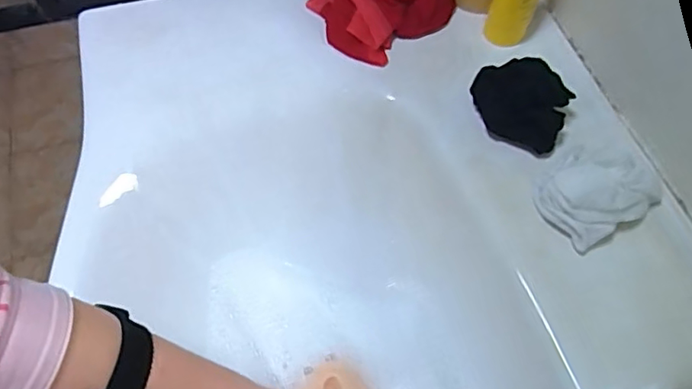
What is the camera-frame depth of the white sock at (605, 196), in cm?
43.7
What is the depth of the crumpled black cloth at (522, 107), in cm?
48.2
